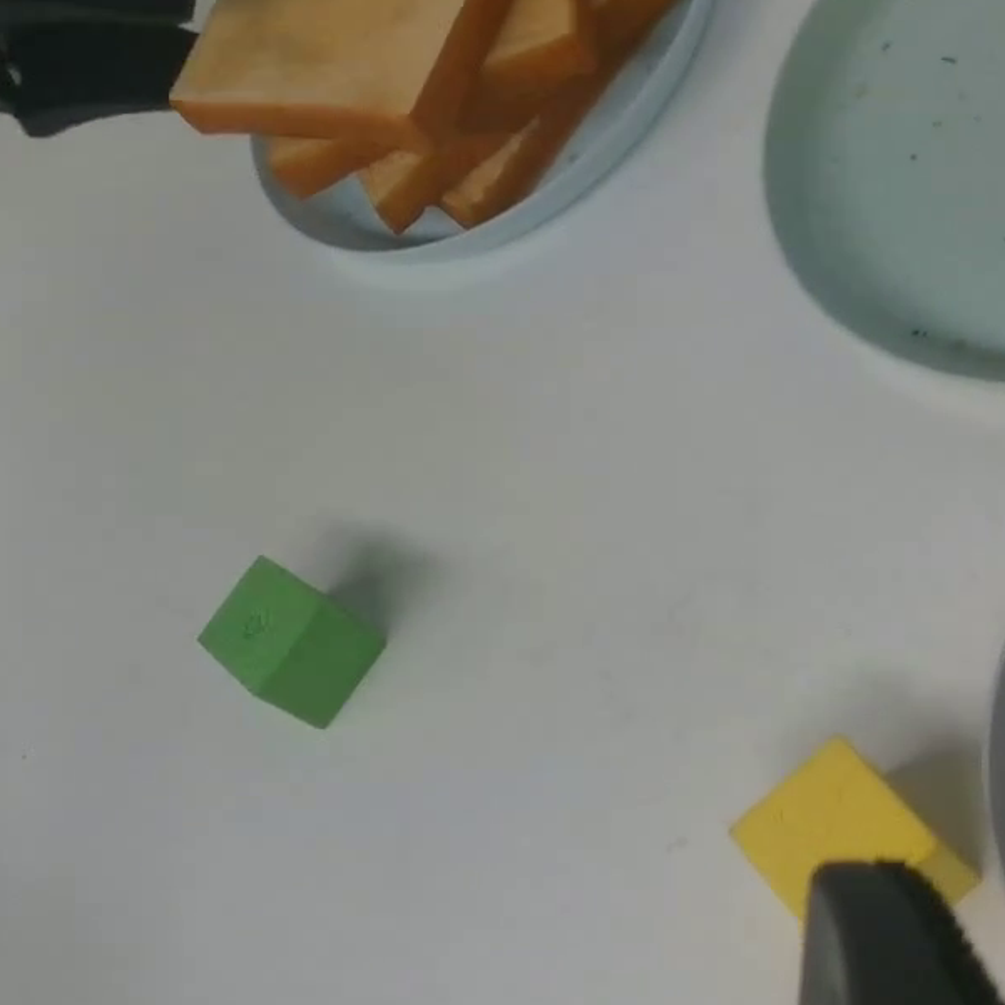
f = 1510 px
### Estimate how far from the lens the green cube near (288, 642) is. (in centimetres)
Depth: 44.4 centimetres.

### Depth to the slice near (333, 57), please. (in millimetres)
Approximately 487 millimetres.

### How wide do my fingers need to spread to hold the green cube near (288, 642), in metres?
Something like 0.047 metres.

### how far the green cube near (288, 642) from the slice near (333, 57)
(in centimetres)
The distance is about 19.2 centimetres.

